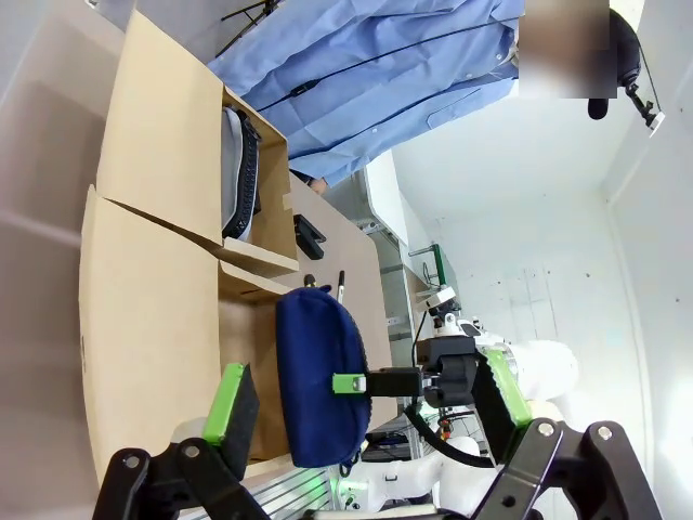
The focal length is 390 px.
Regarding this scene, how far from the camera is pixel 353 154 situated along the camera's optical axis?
917mm

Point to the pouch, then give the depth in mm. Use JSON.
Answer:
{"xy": [318, 369], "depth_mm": 443}

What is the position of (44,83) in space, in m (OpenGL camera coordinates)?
(-0.329, 0.198, -0.304)

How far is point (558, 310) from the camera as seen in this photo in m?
3.27

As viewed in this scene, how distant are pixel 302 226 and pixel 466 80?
1.574 ft

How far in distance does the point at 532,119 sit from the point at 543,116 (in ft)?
0.32

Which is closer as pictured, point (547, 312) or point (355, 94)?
point (355, 94)

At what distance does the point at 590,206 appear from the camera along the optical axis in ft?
11.32

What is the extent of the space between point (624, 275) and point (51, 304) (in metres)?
4.02

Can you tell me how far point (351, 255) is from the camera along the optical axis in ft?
3.63

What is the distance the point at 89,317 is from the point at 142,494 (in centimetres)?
18.9

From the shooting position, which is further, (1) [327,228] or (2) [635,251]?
(2) [635,251]

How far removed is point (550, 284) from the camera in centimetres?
338.2

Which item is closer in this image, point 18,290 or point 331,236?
point 18,290

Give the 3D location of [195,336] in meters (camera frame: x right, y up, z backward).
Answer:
(-0.142, -0.066, -0.347)

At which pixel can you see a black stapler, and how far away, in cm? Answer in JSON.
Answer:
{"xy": [308, 235], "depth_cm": 81.6}

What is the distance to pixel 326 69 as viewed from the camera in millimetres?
740

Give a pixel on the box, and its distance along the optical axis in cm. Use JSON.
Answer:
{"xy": [152, 325], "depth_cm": 28.4}

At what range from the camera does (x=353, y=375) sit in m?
0.44

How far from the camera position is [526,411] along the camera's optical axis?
95mm
